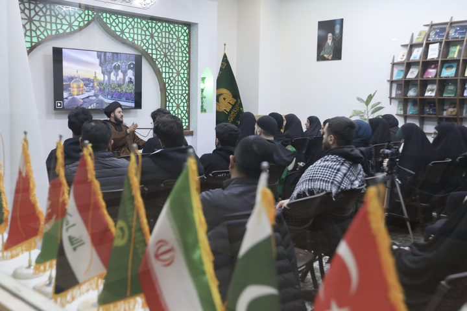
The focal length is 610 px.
Input: For this image, determine the depth of the checkered scarf.
Output: 4.21 m
